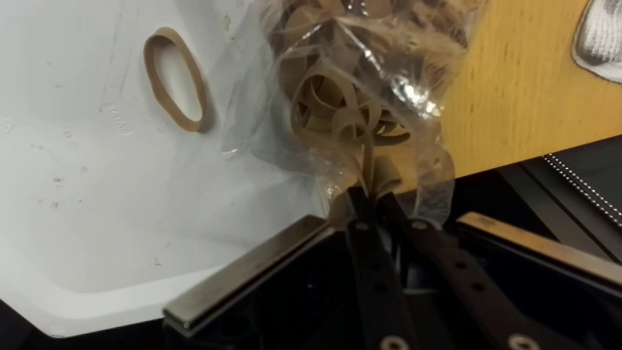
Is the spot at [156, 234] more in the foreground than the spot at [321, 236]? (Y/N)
N.
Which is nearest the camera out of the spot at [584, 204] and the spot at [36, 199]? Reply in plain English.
The closer one is the spot at [36, 199].
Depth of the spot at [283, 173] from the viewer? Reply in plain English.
The spot at [283, 173] sits about 23.3 centimeters away.
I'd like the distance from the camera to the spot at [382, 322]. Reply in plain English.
Roughly 7.5 centimeters from the viewpoint.
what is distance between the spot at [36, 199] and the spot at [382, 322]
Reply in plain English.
25.2 centimeters or so.
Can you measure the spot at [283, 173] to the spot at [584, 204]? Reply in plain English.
38.4 centimeters
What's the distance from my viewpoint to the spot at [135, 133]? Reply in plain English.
About 21.2 centimeters.
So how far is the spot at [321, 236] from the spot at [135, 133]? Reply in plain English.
Best guess: 14.9 centimeters.
